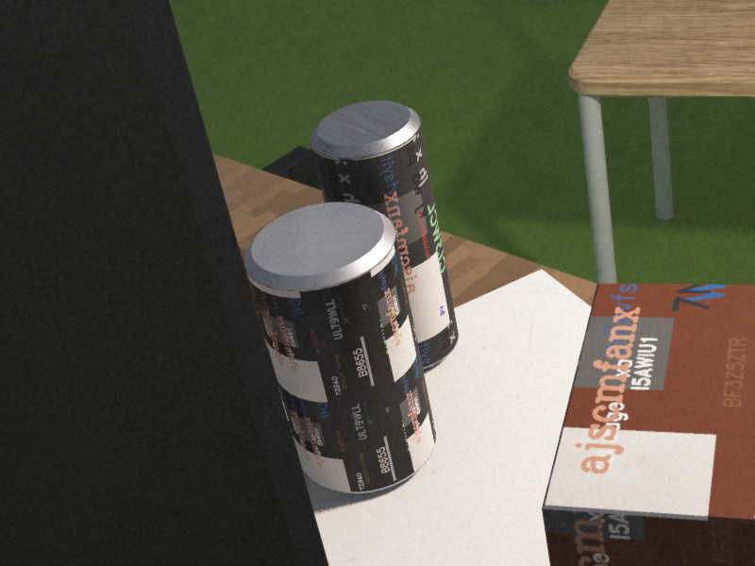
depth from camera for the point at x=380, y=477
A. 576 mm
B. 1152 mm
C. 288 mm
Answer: A.
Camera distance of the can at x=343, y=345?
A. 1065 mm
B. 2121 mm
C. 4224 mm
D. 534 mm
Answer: D.
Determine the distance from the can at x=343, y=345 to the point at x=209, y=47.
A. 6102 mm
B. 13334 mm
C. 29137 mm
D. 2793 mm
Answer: D.
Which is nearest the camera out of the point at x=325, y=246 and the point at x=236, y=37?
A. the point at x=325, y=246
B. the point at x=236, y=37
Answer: A.
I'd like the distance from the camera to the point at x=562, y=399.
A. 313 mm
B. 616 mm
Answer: B.
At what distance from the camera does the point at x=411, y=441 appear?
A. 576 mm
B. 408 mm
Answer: A.
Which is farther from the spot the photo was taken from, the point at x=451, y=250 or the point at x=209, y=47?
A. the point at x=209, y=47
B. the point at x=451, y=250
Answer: A.
